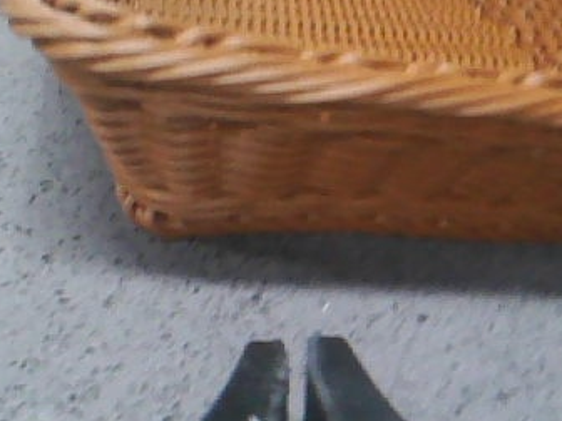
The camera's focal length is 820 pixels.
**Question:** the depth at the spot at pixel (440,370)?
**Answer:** Roughly 209 millimetres

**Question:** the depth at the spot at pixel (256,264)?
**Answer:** Roughly 230 millimetres

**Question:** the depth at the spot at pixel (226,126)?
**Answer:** Roughly 194 millimetres

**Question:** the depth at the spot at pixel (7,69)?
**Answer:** Roughly 293 millimetres

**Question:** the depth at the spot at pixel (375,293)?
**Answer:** Roughly 230 millimetres

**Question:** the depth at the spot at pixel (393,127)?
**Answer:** Roughly 193 millimetres

